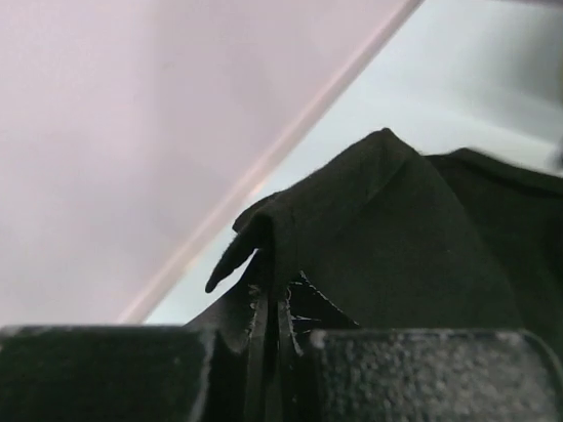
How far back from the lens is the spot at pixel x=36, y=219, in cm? About 39.5 cm from the camera.
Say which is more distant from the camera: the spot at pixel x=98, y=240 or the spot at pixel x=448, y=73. Looks like the spot at pixel x=448, y=73.
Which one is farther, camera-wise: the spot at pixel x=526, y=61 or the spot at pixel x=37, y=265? Farther: the spot at pixel x=526, y=61
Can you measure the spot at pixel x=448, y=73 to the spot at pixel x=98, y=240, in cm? About 55.4 cm.
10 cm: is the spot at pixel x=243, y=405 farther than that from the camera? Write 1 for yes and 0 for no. 0
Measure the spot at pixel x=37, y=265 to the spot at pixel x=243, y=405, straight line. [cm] It's about 44.9 cm.
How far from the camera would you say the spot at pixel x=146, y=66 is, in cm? 41.0 cm.
